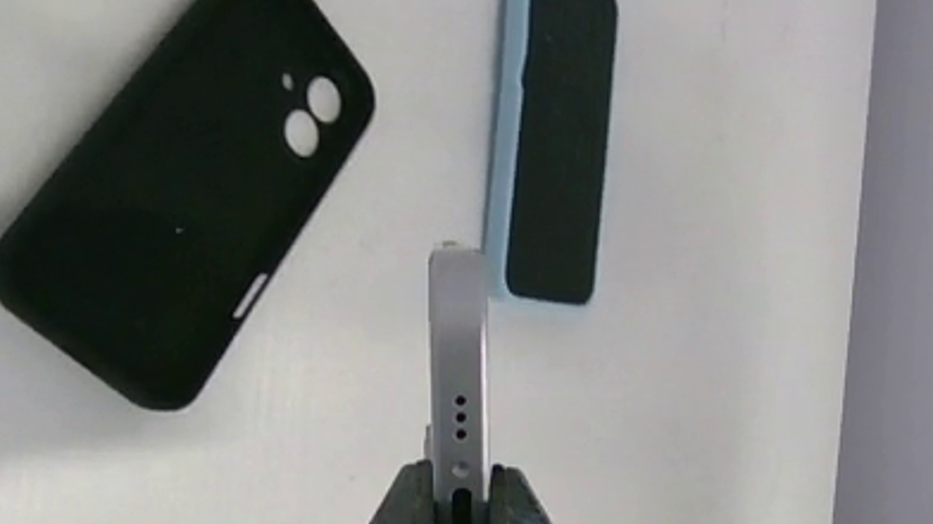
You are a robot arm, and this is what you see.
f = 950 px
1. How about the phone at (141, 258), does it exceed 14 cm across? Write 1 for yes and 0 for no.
0
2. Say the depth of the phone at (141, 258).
About 29.1 cm from the camera.
